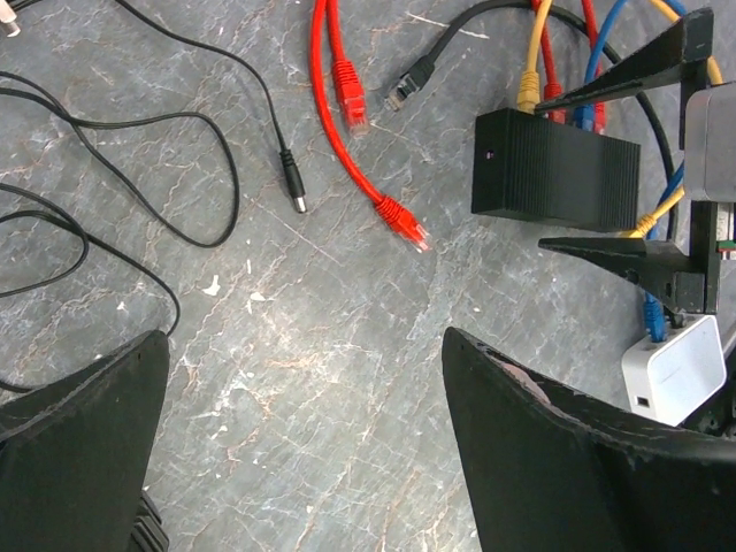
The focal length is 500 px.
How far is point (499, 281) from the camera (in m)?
0.349
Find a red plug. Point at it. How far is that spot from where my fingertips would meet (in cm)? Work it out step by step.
Where the fingertips would meet: pixel (302, 339), depth ≈ 14.9 cm
Red plug: pixel (350, 92), depth ≈ 28.3 cm
Forward = object depth - fingertip depth = 28.3 - 14.9 = 13.4 cm
Right of the fingertips ≈ 2.5 cm
Down from the fingertips ≈ -12.4 cm
Total distance = √(forward² + right² + down²) = √(13.4² + 2.5² + (-12.4)²) = 18.4 cm
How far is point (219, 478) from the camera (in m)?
0.265
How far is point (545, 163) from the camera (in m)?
0.329
